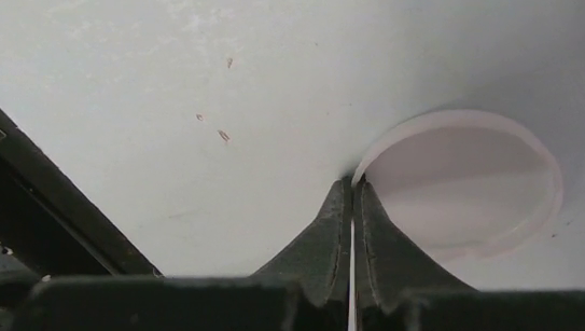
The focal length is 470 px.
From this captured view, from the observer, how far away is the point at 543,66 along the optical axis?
11.5 centimetres

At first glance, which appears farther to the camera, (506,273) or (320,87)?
(506,273)

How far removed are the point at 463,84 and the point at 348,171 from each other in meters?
0.045

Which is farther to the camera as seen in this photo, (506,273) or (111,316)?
(506,273)

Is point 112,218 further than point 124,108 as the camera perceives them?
Yes

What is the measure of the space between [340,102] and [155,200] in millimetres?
73

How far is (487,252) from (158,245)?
11.9 cm

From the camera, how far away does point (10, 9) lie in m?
0.122

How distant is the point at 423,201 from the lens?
149 millimetres

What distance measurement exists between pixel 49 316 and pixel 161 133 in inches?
4.42

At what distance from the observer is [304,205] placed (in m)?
0.159

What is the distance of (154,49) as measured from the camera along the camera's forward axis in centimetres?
12.5

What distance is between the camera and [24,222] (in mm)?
187

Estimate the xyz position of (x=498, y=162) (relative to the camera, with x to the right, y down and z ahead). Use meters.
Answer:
(0.063, -0.001, 0.136)

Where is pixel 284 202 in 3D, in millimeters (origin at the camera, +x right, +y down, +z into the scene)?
(-2, 12, 159)

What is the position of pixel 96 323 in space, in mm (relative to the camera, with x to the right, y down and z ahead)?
(-13, 11, 35)

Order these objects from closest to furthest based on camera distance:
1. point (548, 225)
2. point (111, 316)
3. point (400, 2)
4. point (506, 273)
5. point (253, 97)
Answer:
1. point (111, 316)
2. point (400, 2)
3. point (253, 97)
4. point (548, 225)
5. point (506, 273)

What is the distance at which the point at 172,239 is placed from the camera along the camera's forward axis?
0.580 ft

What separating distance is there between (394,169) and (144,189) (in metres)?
0.082

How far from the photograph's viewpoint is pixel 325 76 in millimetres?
124

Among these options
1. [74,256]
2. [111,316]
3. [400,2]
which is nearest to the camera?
[111,316]

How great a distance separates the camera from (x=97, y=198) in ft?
0.540

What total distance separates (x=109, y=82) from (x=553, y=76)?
122mm
